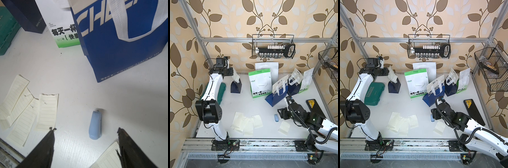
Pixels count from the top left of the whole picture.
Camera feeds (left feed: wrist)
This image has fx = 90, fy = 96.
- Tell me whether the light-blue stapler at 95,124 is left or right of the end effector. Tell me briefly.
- Right for the light-blue stapler at 95,124.
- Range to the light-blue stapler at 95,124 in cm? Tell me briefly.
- Roughly 22.7 centimeters from the viewpoint.
